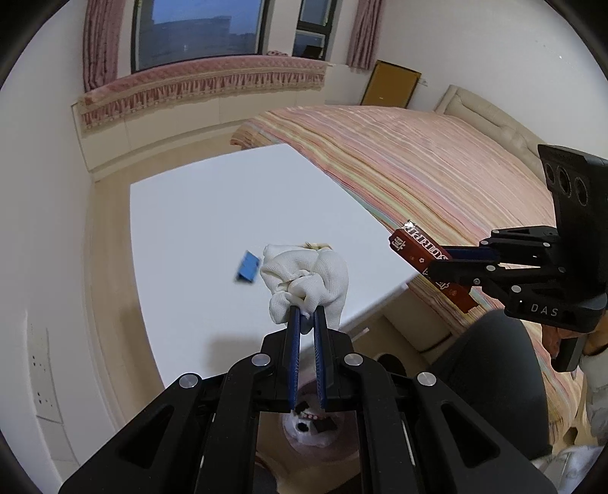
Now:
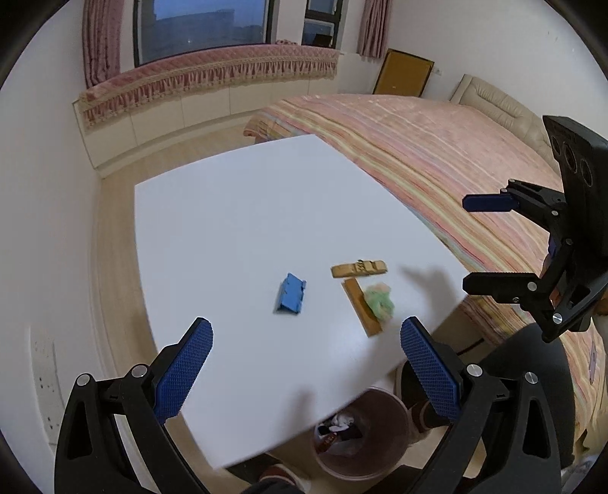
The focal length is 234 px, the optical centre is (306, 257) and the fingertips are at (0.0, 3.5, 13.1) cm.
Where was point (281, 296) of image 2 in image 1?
[240, 268]
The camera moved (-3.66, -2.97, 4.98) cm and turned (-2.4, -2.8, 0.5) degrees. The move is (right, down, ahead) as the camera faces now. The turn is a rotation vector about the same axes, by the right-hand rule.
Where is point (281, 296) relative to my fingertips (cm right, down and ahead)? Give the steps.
Match in image 1: (240, 268)
Lens distortion: small
Without the rotation = (240, 268) rotated by (2.4, 2.8, -0.5) degrees = (252, 259)
Parallax in y = 259 - 296 = -37 px
Pixels from centre = 259 - 257 = 2 px
Depth = (focal length * move down - pixels from centre * move ahead) / parallax = (234 * (-2.97) - 2 * 4.98) / (-37) = (-694.98 - 9.96) / (-37) = -704.94 / (-37) = 19.1 cm
Right of the camera = (x - centre x) * depth / focal length = (281 - 306) * 19.1 / 234 = -2.0 cm
Down from the camera = (y - centre y) * depth / focal length = (296 - 257) * 19.1 / 234 = 3.2 cm
Offset = (right, down, depth) - fingertips = (-2.0, 3.2, 19.1) - (0.0, 3.5, 13.1) = (-2.0, -0.3, 6.0) cm
If I closed now, would that point be between the fingertips? no
